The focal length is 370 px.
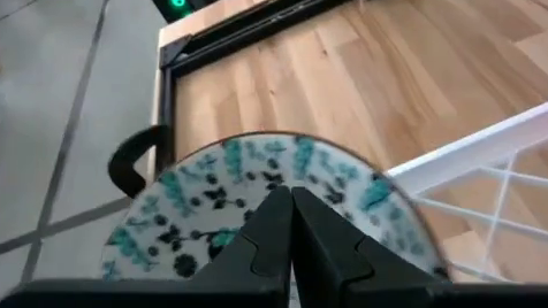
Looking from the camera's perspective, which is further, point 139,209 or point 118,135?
point 118,135

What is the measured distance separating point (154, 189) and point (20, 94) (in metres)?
3.47

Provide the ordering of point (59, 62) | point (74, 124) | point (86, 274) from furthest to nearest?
point (59, 62) → point (74, 124) → point (86, 274)

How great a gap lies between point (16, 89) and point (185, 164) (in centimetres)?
363.5

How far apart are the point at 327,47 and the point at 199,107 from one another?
0.20 meters

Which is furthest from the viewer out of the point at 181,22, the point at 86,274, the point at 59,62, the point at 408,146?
the point at 59,62

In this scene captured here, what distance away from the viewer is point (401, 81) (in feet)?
1.39

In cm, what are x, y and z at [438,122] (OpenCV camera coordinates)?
(16.3, -3.2, 37.6)

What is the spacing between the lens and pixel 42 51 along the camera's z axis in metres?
3.30

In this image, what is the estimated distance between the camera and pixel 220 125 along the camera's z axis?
0.49m

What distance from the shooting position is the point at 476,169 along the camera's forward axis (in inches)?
7.11

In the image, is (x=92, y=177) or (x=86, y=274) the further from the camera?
(x=92, y=177)

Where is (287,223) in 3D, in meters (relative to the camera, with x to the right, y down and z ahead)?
(0.003, 0.015, 0.080)

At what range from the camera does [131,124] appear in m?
2.07

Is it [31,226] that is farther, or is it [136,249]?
[31,226]

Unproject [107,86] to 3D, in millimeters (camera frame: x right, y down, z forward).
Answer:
(-1112, -450, 2435)

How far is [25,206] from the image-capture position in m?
1.99

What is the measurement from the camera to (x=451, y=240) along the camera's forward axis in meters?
0.31

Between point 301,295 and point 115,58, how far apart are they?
290.0cm

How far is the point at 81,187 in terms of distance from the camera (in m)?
1.90

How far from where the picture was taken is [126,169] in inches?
18.82

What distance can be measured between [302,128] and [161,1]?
169.1 cm

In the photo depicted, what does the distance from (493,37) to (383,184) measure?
0.39 meters
